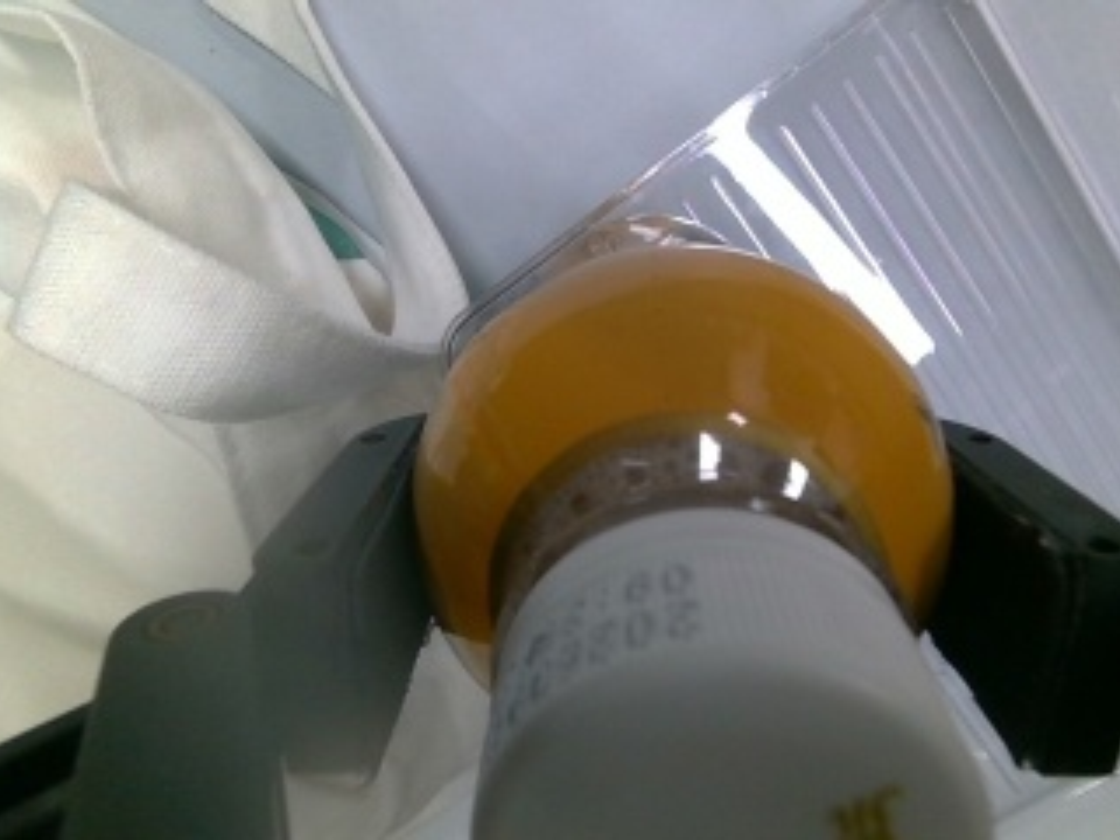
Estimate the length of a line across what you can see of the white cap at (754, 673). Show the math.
True span ≈ 3.1 cm
Edges: (498, 673), (929, 673)
Span in pixels = 929 − 498 = 431 px
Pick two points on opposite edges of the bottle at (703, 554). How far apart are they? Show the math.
True span ≈ 5.7 cm
Edges: (430, 587), (948, 526)
Span in pixels = √((948 − 430)² + (587 − 526)²) = 522 px
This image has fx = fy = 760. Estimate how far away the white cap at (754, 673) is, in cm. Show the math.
Depth = focal length × true span / span in pixels = 760 × 3.1 / 431 = 5.5 cm
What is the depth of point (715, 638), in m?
0.051
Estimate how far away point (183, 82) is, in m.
0.155
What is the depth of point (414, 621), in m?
0.089
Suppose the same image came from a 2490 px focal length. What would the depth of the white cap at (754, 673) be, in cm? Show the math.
Depth = focal length × true span / span in pixels = 2490 × 3.1 / 431 = 17.9 cm
